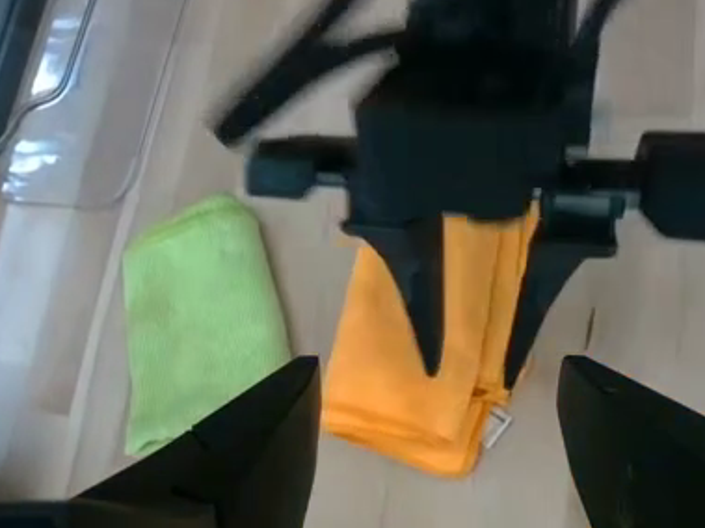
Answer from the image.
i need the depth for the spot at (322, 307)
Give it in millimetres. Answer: roughly 374 millimetres
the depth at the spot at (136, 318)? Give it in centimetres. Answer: roughly 40.1 centimetres
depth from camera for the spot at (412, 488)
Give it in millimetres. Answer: roughly 322 millimetres
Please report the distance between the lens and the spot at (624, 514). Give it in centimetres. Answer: roughly 8.1 centimetres
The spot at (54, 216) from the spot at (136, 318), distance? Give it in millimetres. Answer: roughly 139 millimetres
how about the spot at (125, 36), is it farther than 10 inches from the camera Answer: yes
